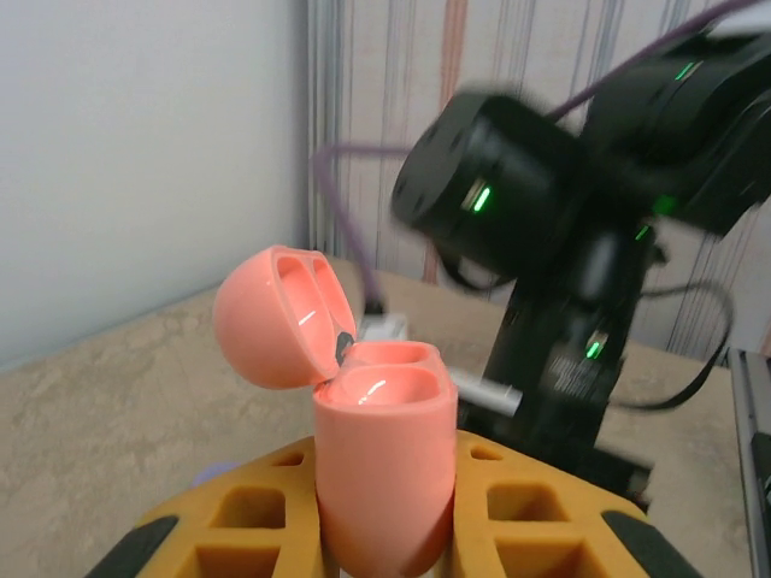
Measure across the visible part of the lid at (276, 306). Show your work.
Physical size ≈ 1.9 cm
Endpoints: (256, 256), (308, 384)
Apparent size = sqrt((308 - 256)^2 + (384 - 256)^2) = 138 px
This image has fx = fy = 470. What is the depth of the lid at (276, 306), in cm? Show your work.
Depth = focal length * physical size / apparent size = 470 * 1.9 / 138 = 6.5 cm
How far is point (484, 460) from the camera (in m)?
0.07
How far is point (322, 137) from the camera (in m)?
0.90
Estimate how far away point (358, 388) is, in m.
0.07
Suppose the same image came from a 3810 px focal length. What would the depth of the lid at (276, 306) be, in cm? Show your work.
Depth = focal length * physical size / apparent size = 3810 * 1.9 / 138 = 52.5 cm
